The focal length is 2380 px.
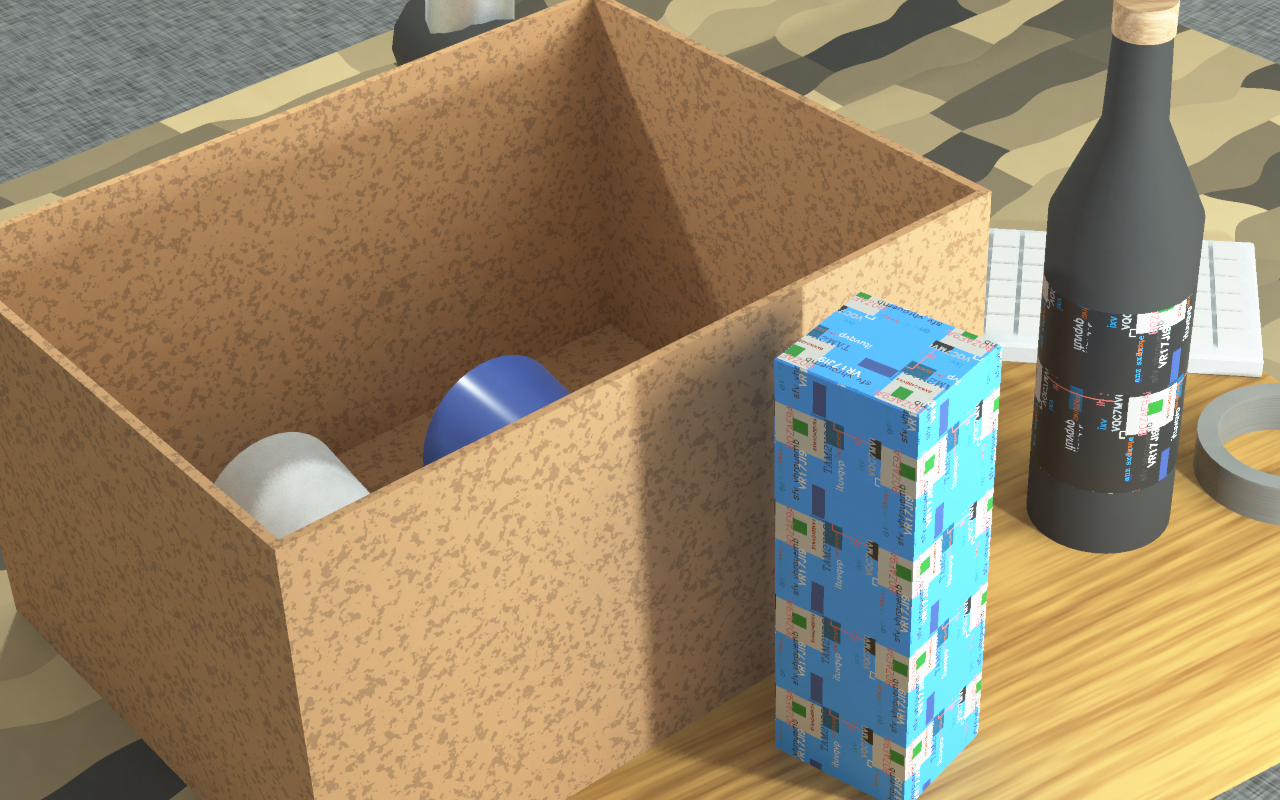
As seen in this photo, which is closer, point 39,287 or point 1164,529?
point 39,287

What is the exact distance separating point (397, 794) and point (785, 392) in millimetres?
243

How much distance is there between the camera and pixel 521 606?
40.69 inches

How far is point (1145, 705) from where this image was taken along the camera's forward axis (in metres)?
1.15

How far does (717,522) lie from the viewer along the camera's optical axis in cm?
109.8

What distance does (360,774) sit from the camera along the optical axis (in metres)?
1.01

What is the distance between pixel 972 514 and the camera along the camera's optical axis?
1.05 meters

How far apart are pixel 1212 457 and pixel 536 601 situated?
426mm

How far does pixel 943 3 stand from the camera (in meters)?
1.78

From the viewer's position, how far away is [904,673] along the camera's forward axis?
1.05m

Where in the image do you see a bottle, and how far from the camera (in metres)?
[1117,307], 1.160 metres

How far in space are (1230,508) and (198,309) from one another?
55.5 cm

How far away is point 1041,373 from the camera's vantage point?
47.95 inches

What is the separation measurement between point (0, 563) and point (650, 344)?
0.39 m

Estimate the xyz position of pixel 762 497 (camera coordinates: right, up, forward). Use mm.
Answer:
(57, -46, 1112)

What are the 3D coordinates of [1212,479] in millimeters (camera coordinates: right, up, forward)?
(307, -43, 1278)

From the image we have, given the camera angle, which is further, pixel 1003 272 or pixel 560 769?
pixel 1003 272

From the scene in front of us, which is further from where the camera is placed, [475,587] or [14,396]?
[14,396]
